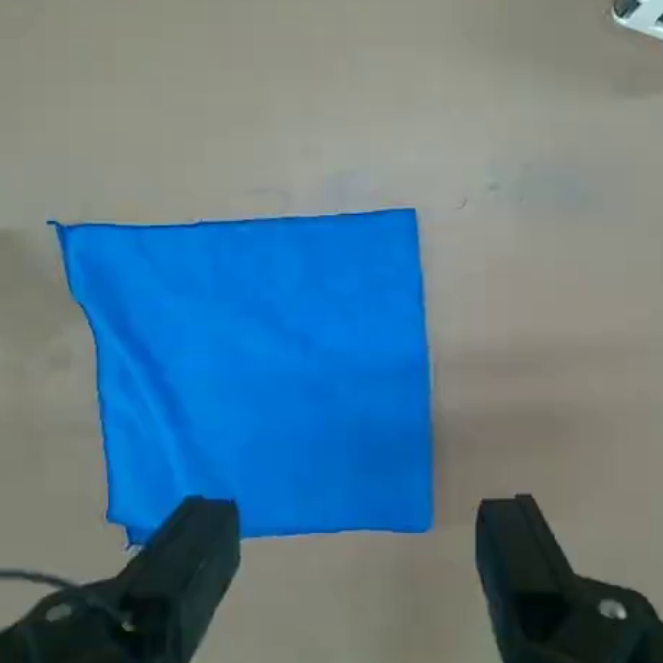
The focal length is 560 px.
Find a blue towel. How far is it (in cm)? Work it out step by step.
Location: (259, 343)
Opposite edges: (99, 384), (428, 369)
Apparent size = sqrt((428 - 99)^2 + (384 - 369)^2) = 329 px
Physical size: about 36.3 cm
Depth = focal length * physical size / apparent size = 560 * 36.3 / 329 = 61.8 cm
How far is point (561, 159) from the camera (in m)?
0.58
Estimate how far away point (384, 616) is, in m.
0.65
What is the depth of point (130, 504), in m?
0.63
